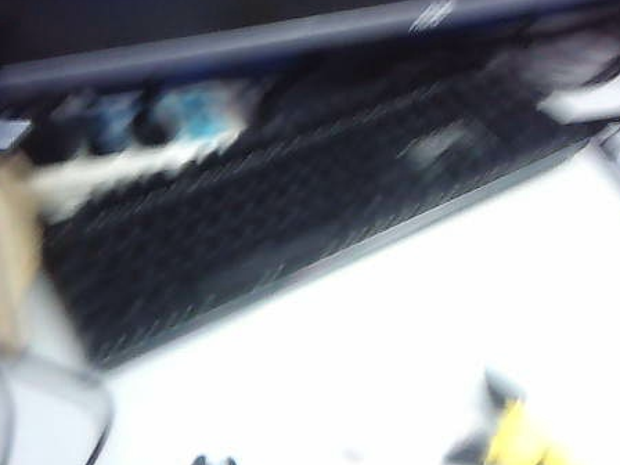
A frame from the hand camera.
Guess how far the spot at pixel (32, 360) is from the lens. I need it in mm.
411mm
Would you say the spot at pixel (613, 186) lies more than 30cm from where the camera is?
yep
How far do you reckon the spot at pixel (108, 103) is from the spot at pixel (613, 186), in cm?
42.5cm
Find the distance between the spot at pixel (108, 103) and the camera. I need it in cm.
49.3cm
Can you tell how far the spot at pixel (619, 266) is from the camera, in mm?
488mm
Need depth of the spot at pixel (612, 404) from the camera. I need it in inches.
16.1in
